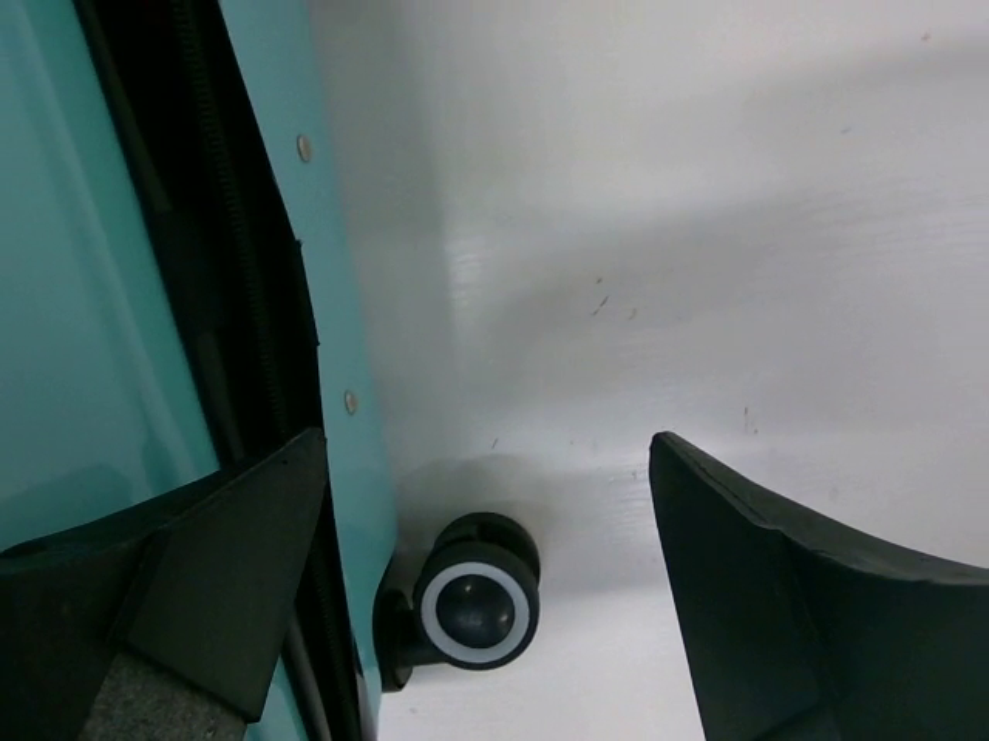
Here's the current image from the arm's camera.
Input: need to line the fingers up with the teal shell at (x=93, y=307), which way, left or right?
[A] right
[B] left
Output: B
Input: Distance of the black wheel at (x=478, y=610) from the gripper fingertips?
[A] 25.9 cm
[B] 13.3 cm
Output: B
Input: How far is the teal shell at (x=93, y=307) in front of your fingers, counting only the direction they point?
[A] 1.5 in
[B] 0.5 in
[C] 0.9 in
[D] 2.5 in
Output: B
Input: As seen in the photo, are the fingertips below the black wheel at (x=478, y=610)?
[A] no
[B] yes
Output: A
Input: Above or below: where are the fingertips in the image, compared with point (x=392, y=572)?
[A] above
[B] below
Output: A
